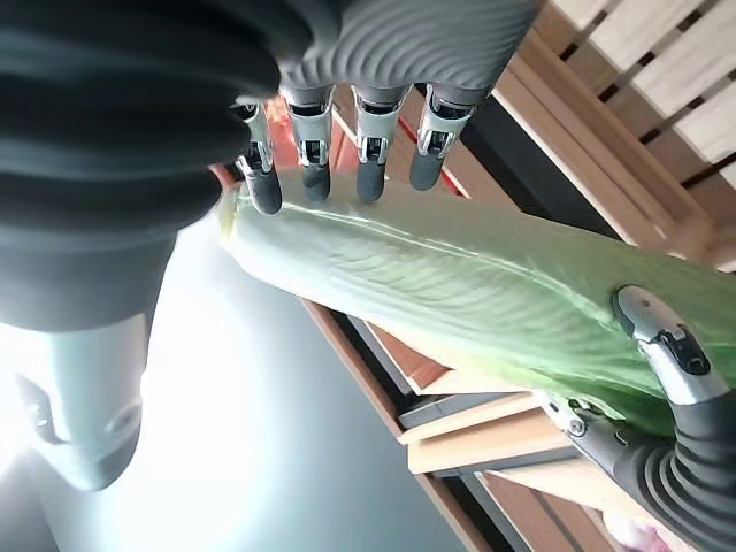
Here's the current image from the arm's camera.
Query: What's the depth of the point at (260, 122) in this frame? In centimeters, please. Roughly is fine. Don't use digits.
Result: Eleven centimetres.
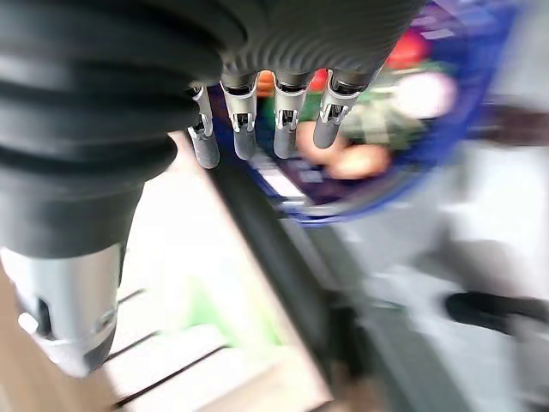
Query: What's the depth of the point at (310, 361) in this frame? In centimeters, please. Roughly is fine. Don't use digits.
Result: Thirty-six centimetres.
